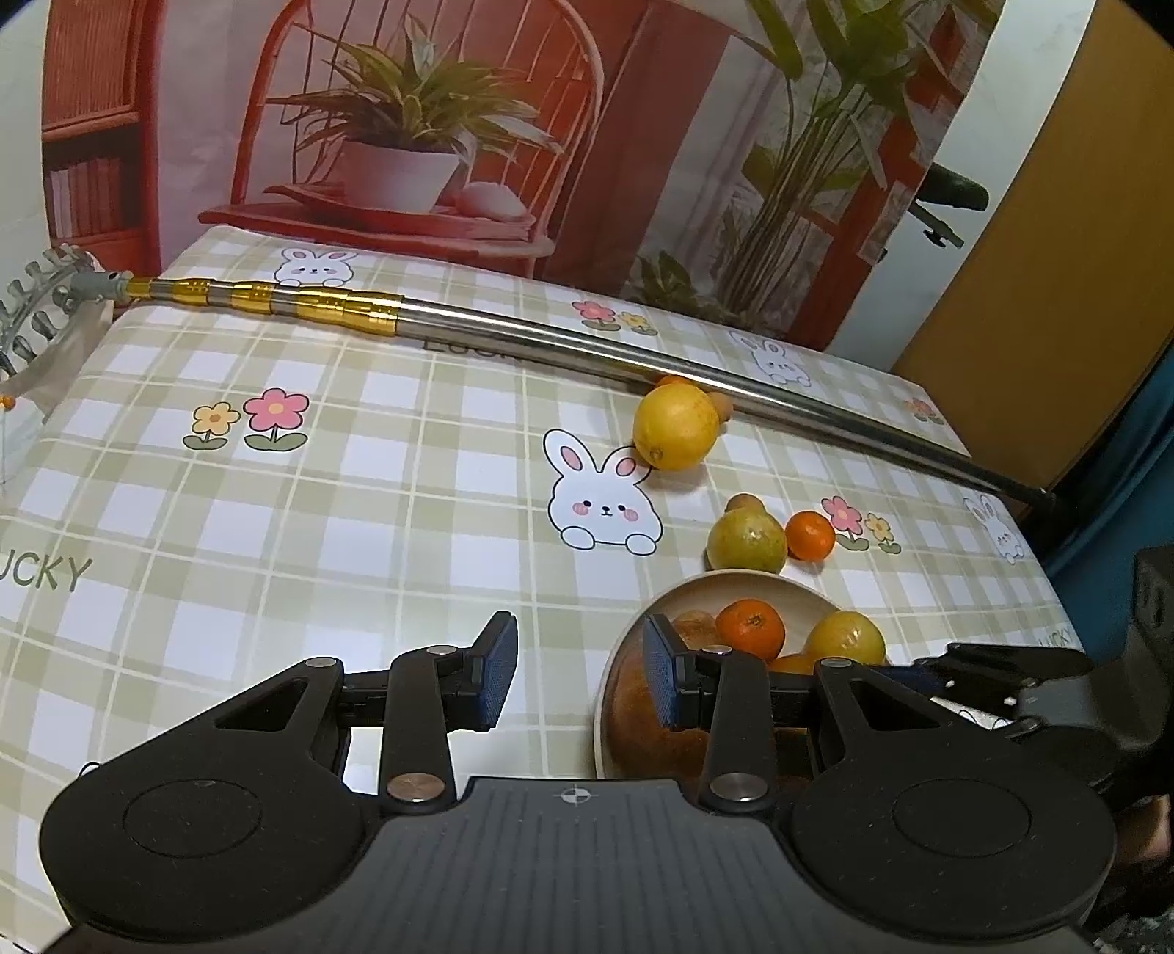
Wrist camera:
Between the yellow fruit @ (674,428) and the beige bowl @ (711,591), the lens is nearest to the beige bowl.
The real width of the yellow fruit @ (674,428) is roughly 57 mm.
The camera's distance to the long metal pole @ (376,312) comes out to 357 mm.
